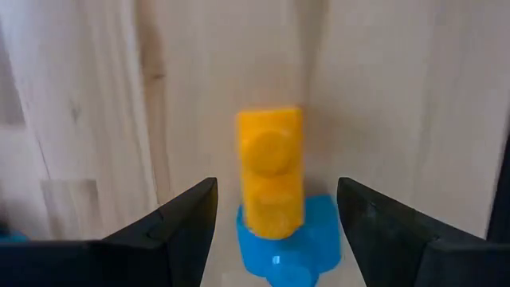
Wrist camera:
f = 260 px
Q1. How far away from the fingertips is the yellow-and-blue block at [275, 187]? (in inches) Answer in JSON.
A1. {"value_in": 0.7}

